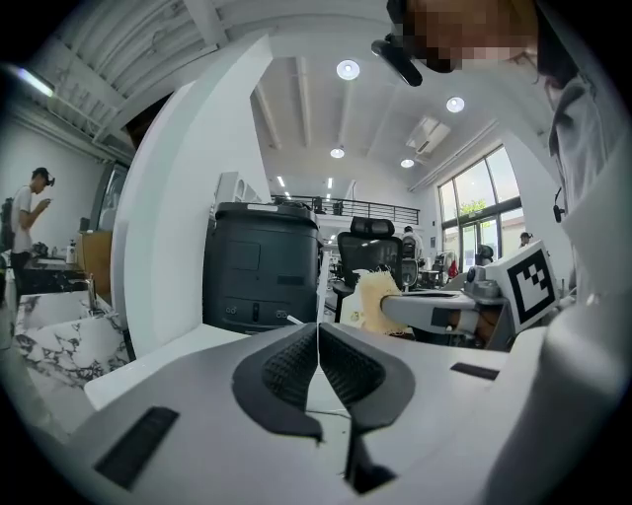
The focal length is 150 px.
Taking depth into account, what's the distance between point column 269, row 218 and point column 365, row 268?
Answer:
Best guess: 73.7 centimetres.
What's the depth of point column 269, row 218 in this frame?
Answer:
Roughly 63.9 centimetres from the viewpoint.
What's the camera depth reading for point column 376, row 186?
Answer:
473.9 centimetres or so.
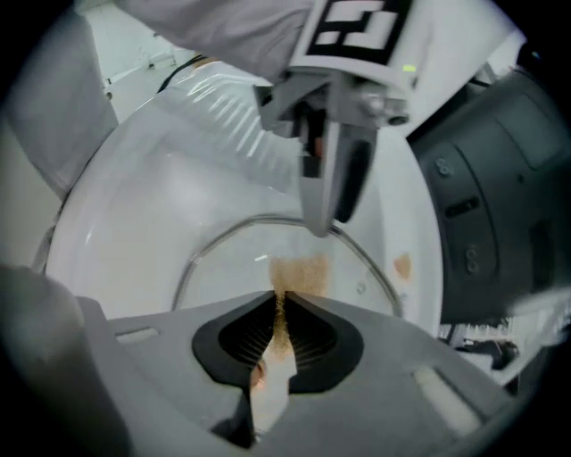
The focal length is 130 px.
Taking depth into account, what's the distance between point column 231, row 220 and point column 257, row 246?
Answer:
Best guess: 6.4 centimetres.
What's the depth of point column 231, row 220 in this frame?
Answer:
Roughly 21.7 centimetres from the viewpoint.
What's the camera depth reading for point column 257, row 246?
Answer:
23.3 centimetres or so.
